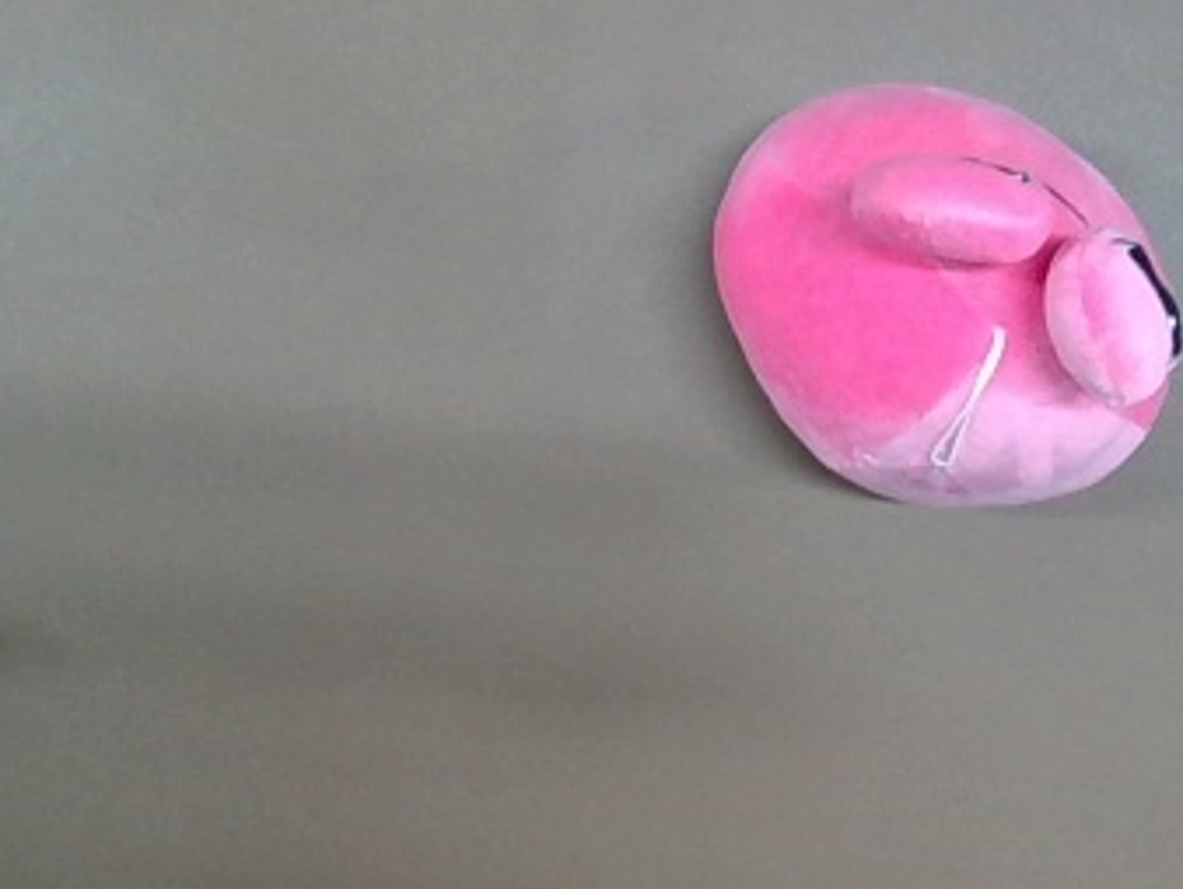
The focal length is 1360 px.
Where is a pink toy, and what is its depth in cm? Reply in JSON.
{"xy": [946, 302], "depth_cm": 45.6}
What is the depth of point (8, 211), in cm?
60.6
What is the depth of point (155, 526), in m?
0.627
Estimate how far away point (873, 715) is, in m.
0.632
